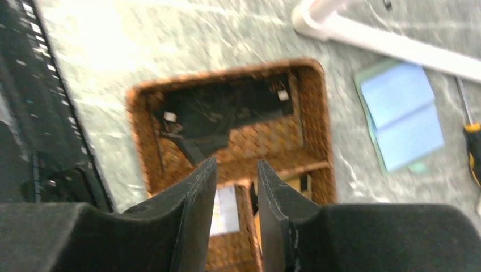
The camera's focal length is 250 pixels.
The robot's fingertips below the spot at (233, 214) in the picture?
no
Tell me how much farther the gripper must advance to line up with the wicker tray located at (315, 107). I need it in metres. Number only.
0.117
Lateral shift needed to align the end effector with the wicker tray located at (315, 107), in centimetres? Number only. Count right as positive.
+8.3
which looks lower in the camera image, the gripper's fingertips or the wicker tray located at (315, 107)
the gripper's fingertips
